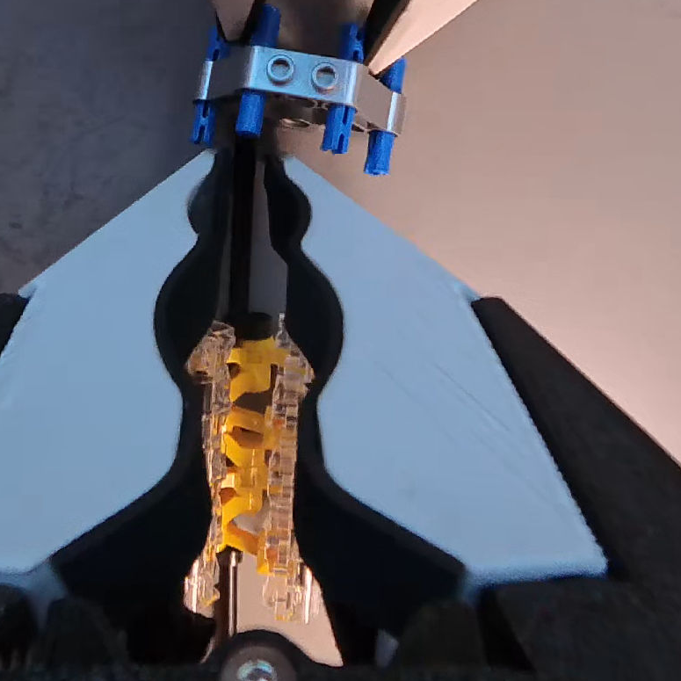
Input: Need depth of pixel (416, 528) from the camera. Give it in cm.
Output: Depth: 7.2 cm.
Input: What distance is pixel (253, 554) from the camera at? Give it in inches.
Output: Approximately 7.4 in.
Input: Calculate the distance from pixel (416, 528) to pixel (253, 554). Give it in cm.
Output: They're about 12.4 cm apart.
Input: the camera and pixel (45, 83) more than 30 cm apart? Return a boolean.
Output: False
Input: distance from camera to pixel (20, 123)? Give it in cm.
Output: Its depth is about 14.1 cm.
